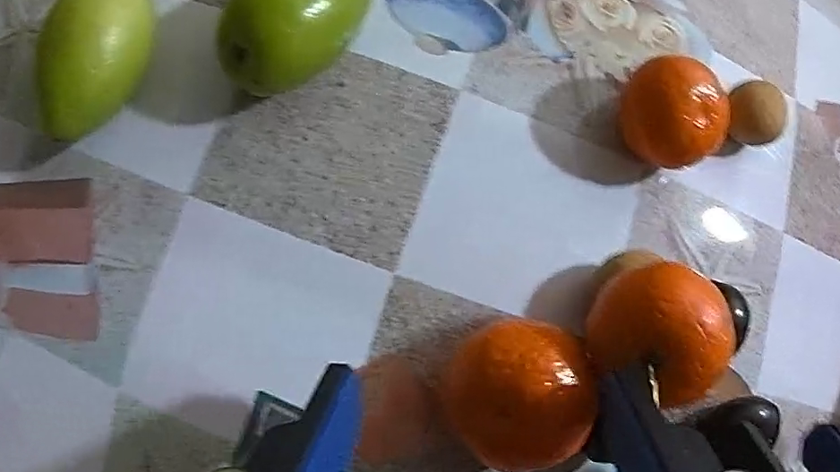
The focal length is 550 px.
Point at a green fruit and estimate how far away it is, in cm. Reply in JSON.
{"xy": [295, 14], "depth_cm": 13.0}
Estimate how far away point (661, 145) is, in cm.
15.8
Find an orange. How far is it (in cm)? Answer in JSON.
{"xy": [519, 386], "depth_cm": 12.1}
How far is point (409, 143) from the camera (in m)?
0.164
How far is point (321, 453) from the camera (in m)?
0.087
